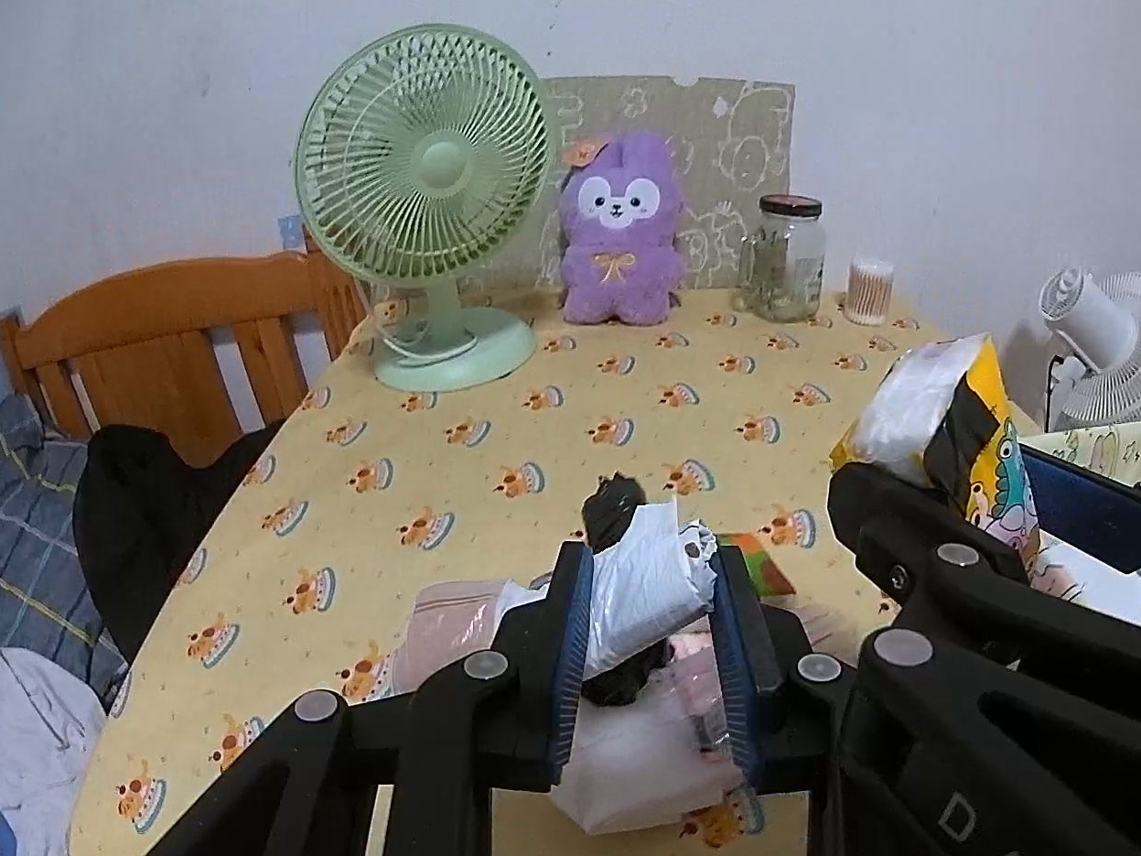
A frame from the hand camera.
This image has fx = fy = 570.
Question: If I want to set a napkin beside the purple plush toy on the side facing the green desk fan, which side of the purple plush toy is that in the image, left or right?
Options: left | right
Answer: left

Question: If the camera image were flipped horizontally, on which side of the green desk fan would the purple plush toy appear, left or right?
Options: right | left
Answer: left

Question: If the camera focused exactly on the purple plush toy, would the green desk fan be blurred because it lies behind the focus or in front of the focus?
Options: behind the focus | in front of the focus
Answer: in front of the focus

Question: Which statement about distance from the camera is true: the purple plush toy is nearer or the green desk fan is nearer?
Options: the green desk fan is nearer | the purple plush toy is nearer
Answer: the green desk fan is nearer

